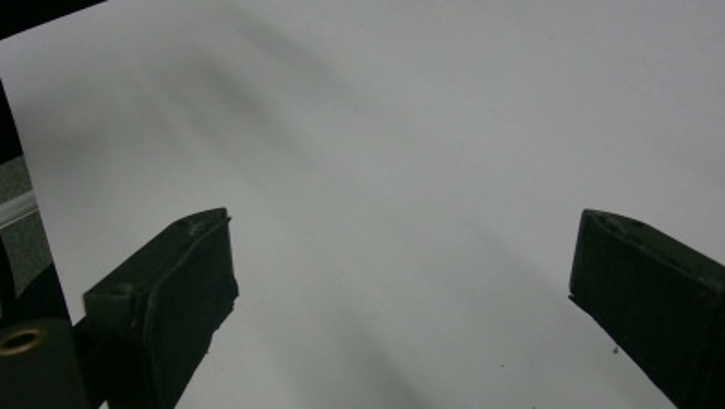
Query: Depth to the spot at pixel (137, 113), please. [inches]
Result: 11.6 inches
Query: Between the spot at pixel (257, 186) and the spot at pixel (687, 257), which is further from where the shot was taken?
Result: The spot at pixel (257, 186)
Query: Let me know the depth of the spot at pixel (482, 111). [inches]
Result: 10.0 inches
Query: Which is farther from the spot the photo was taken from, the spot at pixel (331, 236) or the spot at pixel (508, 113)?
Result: The spot at pixel (508, 113)
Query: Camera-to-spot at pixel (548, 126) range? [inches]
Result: 9.4 inches
